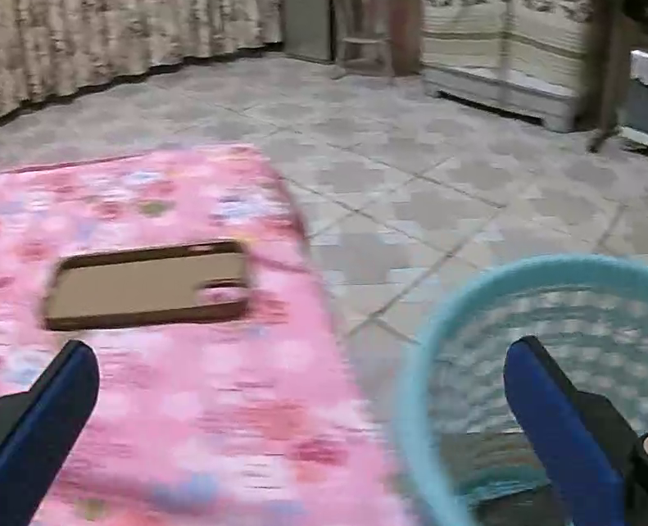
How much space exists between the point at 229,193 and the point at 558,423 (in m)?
0.387

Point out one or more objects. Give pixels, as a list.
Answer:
- turquoise mesh basket [609, 313]

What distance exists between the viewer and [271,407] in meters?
0.258

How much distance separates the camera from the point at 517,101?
188.9cm

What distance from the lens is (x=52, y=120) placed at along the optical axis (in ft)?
6.700

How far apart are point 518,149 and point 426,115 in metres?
0.442

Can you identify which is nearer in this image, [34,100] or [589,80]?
[589,80]

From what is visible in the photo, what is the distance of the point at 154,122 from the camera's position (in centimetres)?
194.4

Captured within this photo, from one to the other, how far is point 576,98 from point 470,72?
1.539ft

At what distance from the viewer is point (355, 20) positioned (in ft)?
8.350

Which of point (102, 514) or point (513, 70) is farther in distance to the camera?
point (513, 70)

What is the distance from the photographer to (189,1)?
2453 millimetres

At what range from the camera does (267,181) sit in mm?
475

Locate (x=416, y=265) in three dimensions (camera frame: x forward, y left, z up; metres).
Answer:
(1.150, -0.212, -0.007)

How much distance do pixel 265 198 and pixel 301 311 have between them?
0.153m

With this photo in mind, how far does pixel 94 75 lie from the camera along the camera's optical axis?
2.303 meters

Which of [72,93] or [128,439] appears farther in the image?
[72,93]

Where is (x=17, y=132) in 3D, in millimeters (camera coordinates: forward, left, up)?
(1916, 1379, 551)
